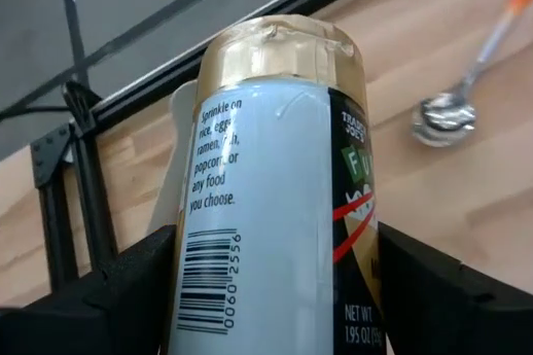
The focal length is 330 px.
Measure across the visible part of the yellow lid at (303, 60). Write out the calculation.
Actual size ≈ 4.8 cm
Edges: (203, 57), (361, 62)
Size in pixels = sqrt((361 - 203)^2 + (62 - 57)^2) = 158 px
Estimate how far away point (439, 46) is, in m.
0.28
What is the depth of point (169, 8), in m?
1.66
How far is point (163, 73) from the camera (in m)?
0.36
